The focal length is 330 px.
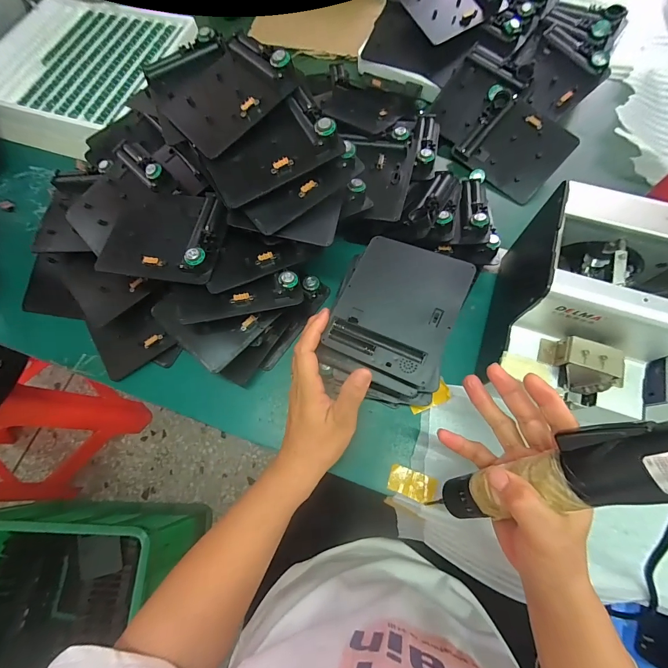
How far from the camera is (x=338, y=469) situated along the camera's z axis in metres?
0.36

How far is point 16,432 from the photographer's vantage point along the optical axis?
3.514 feet

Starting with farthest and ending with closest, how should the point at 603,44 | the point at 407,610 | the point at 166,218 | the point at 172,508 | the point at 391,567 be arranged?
1. the point at 172,508
2. the point at 603,44
3. the point at 391,567
4. the point at 166,218
5. the point at 407,610

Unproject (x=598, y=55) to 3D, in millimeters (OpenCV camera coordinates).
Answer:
(370, -389, 465)

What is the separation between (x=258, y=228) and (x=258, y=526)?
28.3 cm

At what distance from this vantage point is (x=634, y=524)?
1.072 feet

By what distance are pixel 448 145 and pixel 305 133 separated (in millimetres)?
287

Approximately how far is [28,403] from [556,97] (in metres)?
1.17

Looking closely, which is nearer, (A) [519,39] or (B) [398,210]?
(B) [398,210]

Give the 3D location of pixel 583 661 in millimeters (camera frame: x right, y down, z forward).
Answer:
(178, 234, 237)

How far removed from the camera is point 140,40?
1.923 ft

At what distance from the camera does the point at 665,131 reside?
1.668ft

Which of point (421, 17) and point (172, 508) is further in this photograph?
point (172, 508)

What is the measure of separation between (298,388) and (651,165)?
0.59 meters

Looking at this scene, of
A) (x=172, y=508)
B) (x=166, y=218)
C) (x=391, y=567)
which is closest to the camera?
(x=166, y=218)

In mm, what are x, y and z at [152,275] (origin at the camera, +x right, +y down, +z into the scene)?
(-191, -61, 350)

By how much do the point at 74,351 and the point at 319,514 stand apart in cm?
39.4

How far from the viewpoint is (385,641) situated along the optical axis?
0.810 feet

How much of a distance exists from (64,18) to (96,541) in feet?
3.79

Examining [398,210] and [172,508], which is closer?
[398,210]

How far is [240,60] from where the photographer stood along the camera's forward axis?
37.0 centimetres

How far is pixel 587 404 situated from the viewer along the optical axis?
0.31 meters

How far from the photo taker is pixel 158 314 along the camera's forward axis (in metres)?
0.38
